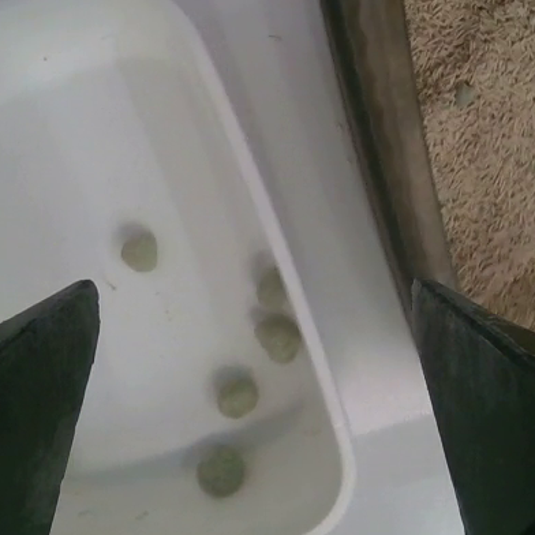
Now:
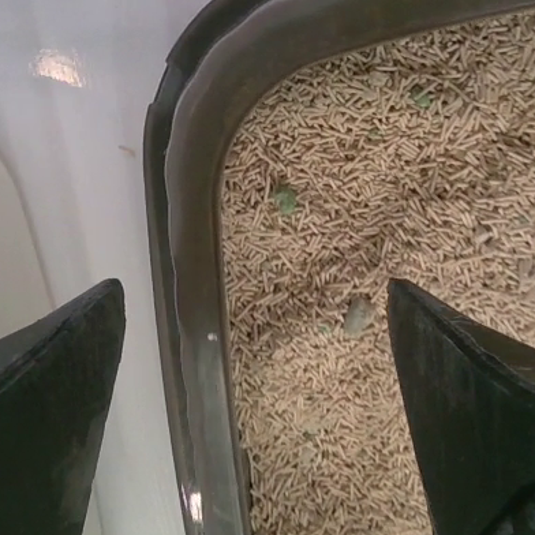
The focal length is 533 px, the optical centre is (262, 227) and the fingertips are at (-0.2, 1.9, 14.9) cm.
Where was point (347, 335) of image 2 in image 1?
[458, 110]
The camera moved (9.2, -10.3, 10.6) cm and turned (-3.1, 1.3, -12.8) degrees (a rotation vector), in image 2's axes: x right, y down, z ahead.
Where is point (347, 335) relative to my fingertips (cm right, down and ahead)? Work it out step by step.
Same point in image 1: (458, 110)
Lens distortion: small
Corrected for the turn = (458, 110) rotated by (3.1, -1.3, 12.8) degrees = (471, 126)
Shift in y = 126 - 335 = -209 px
Pixels from centre = 126 - 227 = -101 px
Depth = (focal length * move down - pixels from centre * move ahead) / shift = (533 * (-10.3) - (-101) * 10.6) / (-209) = (-5489.9 - (-1070.6)) / (-209) = -4419.3 / (-209) = 21.1 cm
Right of the camera = (x - centre x) * depth / focal length = (347 - 262) * 21.1 / 533 = 3.4 cm
Down from the camera = (y - centre y) * depth / focal length = (335 - 227) * 21.1 / 533 = 4.3 cm
Offset = (right, down, depth) - fingertips = (3.4, 4.3, 21.1) - (-0.2, 1.9, 14.9) = (3.6, 2.4, 6.2) cm
Would the fingertips close on that exact spot? no
